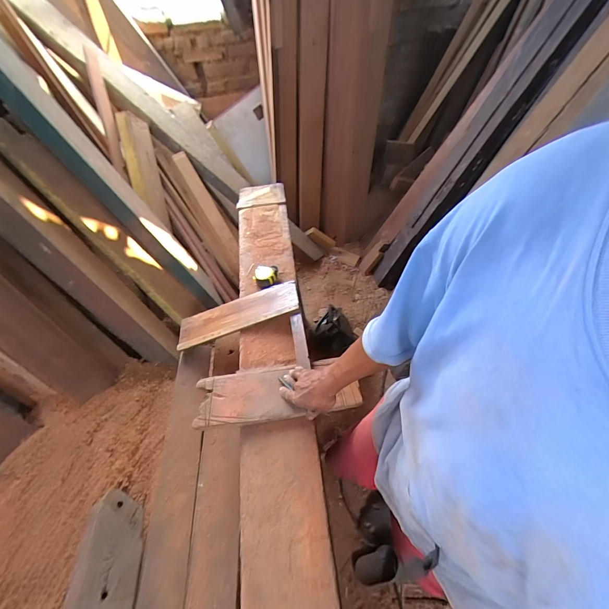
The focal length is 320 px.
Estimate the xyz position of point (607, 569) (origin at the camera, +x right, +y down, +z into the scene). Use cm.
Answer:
(18.4, 16.1, 19.2)

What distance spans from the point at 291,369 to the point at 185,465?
376 millimetres

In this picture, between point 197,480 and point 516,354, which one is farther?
point 197,480

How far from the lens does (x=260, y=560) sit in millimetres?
602

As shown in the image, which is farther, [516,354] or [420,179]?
[420,179]

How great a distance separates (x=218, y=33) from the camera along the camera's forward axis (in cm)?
130.6

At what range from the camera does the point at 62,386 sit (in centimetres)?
83.1

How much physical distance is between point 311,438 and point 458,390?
50.3cm

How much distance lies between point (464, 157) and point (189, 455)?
1414 millimetres

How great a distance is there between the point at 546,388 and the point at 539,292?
63 mm

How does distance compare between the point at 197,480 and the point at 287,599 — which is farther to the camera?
the point at 197,480

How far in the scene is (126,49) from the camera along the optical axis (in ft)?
4.124

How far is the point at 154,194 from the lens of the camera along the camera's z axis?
1.211 metres

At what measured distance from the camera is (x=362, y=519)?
1134 millimetres

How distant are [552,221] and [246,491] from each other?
2.337 feet

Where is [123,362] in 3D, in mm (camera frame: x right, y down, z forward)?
(-592, 189, 1035)

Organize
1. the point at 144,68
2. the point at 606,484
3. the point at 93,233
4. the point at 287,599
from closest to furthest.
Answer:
the point at 606,484, the point at 287,599, the point at 93,233, the point at 144,68

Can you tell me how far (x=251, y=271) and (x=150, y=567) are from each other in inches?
31.00

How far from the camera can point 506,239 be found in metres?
0.222

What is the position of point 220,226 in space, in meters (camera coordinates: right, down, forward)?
(-0.375, -0.350, 1.408)

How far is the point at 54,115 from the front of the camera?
31.33 inches

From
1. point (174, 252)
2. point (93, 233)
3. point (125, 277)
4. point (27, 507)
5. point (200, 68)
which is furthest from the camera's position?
point (200, 68)

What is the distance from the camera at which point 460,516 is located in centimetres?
32.6
